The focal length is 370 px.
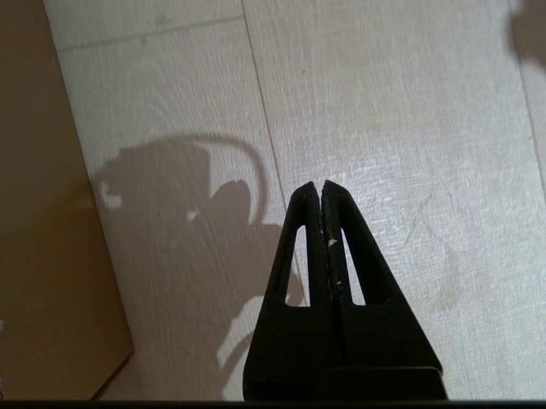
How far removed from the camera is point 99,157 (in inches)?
11.44

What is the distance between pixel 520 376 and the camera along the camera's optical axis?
0.30 meters

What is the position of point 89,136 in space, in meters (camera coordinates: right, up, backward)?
(-0.143, 0.053, -0.290)

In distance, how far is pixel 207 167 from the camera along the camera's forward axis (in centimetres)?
29.3

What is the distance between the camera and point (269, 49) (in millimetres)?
292

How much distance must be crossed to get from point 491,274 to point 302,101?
0.21 meters

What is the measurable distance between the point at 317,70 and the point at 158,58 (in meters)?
0.13

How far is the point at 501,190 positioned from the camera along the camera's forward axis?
0.980 ft

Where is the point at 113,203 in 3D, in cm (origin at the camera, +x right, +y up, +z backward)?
(-12.5, 0.1, -29.2)

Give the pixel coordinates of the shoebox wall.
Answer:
(9,199)

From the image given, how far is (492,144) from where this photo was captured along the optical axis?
29.8 cm

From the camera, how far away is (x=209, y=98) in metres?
0.29

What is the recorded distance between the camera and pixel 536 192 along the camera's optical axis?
0.982 feet

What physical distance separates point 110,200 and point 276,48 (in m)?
0.18

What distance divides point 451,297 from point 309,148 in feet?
0.57
